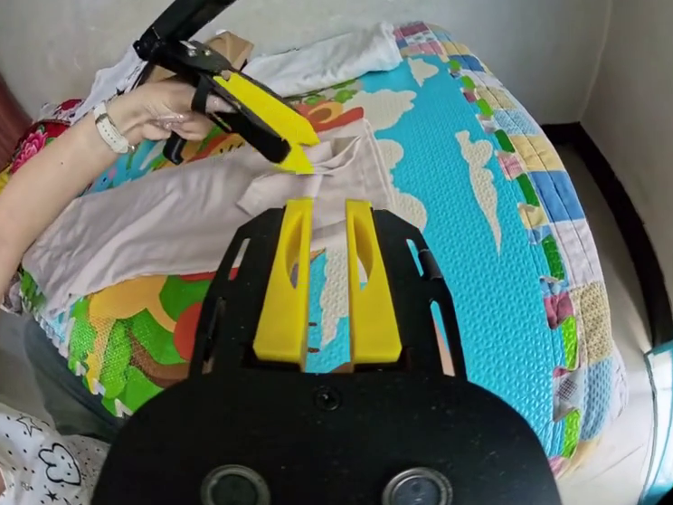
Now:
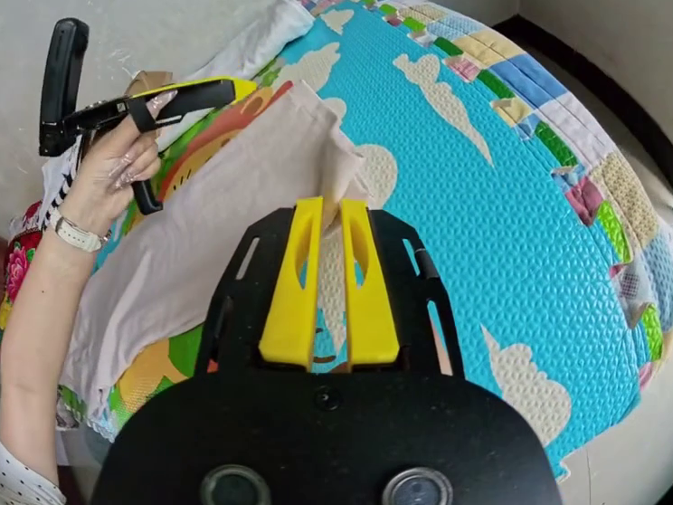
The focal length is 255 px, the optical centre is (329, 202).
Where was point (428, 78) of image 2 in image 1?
[478, 161]
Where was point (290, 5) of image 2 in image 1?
[387, 41]
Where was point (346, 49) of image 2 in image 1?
[420, 103]
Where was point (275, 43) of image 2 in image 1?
[360, 67]
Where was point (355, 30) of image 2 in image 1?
[434, 88]
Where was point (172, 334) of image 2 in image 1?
[174, 272]
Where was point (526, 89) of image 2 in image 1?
[552, 203]
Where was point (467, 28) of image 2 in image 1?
[526, 128]
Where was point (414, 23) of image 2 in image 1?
[485, 106]
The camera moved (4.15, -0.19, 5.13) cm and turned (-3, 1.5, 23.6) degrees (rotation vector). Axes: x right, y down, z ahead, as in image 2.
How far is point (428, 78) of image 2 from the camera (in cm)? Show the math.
Match in image 1: (478, 161)
Lens distortion: too large to triangulate
Estimated depth: about 30.4 cm
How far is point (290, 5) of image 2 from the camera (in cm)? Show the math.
Match in image 1: (387, 41)
Lens distortion: too large to triangulate
Estimated depth: about 47.4 cm
